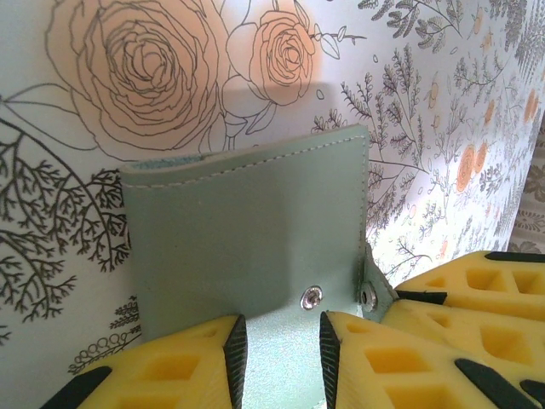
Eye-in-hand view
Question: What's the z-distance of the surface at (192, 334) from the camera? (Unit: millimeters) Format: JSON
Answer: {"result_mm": 76}

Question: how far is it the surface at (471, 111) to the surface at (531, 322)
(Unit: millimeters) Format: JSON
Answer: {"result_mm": 195}

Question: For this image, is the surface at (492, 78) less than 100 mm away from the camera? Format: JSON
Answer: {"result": false}

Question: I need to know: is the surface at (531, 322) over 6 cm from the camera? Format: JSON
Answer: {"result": true}

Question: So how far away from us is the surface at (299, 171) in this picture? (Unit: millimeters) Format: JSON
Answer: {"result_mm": 92}

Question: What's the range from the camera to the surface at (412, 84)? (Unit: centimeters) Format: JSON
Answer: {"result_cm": 16.2}

